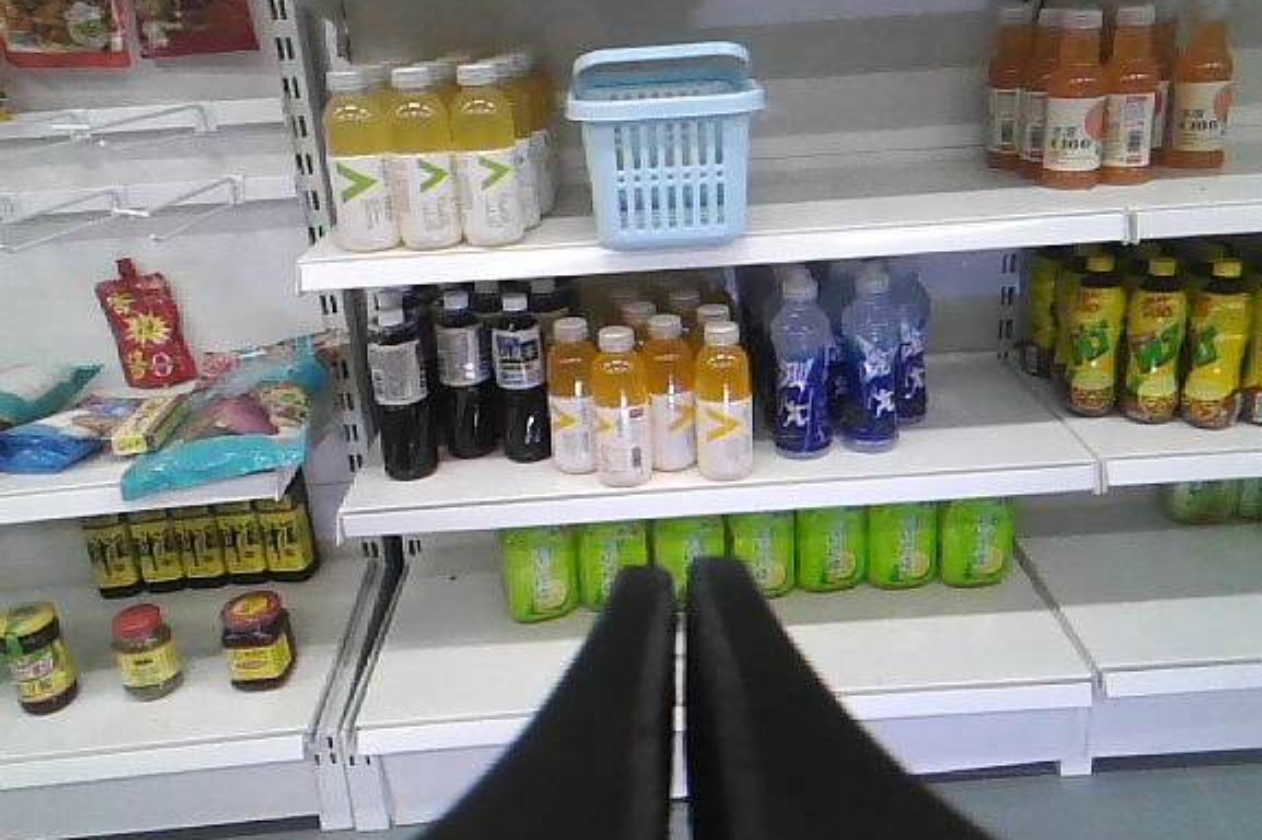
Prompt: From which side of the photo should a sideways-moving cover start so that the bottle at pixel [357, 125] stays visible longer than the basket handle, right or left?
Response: Right

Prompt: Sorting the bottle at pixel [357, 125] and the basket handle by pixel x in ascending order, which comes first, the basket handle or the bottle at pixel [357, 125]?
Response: The bottle

